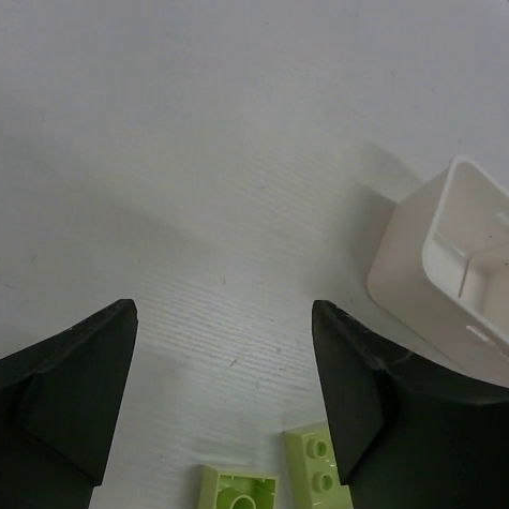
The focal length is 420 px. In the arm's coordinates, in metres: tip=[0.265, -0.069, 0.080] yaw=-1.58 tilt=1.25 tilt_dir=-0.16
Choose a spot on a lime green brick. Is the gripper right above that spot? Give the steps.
Lime green brick: at (229, 492)
Spot straight below the gripper: (174, 339)
Gap right in the picture ≈ 0.025 m
Gap up in the picture ≈ -0.071 m
Picture right, in the arm's axes = (cos(yaw), sin(yaw)) = (cos(-1.58), sin(-1.58)) = (-0.009, -1.000)
Picture up, in the arm's axes = (-sin(yaw), cos(yaw)) = (1.000, -0.009)
Move = gap right × picture right + gap up × picture up = 0.025 × (-0.009, -1.000) + (-0.071) × (1.000, -0.009) = (-0.071, -0.024) m
Target = tip + move = (0.265, -0.069) + (-0.071, -0.024) = (0.194, -0.093) m
Distance to move = √((-0.071)² + (-0.024)²) = 0.075 m
Lined up (within 0.02 m)? 0.075 ≥ 0.02, so no
